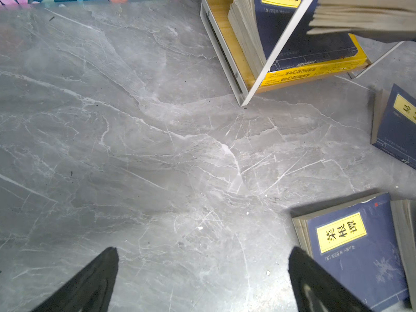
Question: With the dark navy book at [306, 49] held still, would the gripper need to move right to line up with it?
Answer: yes

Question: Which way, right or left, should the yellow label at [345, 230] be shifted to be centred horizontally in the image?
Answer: left

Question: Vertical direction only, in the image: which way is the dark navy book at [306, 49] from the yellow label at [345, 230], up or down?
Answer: up

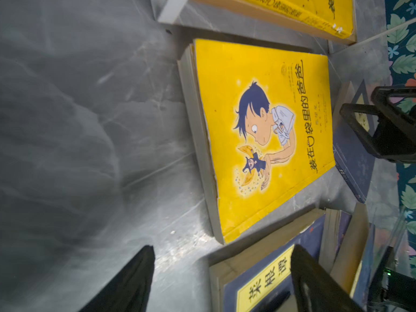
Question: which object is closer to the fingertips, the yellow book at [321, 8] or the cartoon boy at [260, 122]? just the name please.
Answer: cartoon boy

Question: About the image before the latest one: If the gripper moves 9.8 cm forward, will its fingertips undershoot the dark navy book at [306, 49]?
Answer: yes

